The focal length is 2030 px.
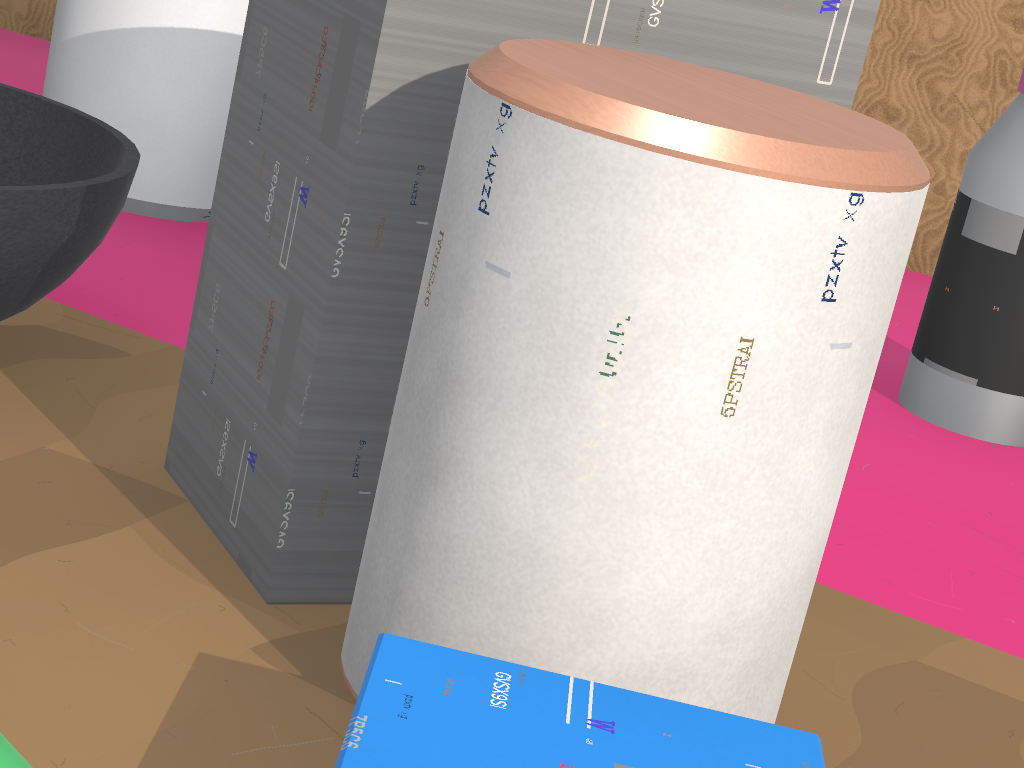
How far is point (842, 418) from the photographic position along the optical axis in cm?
30.9

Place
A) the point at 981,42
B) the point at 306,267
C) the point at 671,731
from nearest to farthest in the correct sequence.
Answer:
the point at 671,731, the point at 306,267, the point at 981,42

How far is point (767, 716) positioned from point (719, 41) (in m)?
0.121

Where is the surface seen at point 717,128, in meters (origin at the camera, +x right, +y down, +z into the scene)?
(0.029, -0.036, 0.285)

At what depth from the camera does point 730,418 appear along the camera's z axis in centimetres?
29.5

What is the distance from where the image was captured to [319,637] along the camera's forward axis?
1.173 feet

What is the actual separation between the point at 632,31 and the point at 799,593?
0.342 ft

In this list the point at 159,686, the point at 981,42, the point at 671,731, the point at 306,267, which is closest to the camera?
the point at 671,731

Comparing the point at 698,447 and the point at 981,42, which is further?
the point at 981,42

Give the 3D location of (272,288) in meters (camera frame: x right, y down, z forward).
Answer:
(-0.044, -0.017, 0.370)

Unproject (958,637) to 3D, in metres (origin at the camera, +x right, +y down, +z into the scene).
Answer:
(0.094, 0.053, 0.427)

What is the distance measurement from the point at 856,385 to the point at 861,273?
2.0 cm

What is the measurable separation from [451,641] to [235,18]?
0.327 metres

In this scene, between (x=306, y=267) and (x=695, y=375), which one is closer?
(x=695, y=375)

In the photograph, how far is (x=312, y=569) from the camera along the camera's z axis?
36.7 cm

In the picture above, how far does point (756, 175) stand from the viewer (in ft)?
0.928

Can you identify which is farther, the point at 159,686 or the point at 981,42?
the point at 981,42

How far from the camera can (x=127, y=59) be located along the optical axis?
23.34 inches

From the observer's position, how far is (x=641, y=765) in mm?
273

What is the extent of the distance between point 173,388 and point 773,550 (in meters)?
0.199

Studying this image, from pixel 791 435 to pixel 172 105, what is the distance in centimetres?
34.0

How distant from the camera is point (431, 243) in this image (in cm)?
31.9

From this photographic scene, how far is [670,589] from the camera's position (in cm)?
30.2
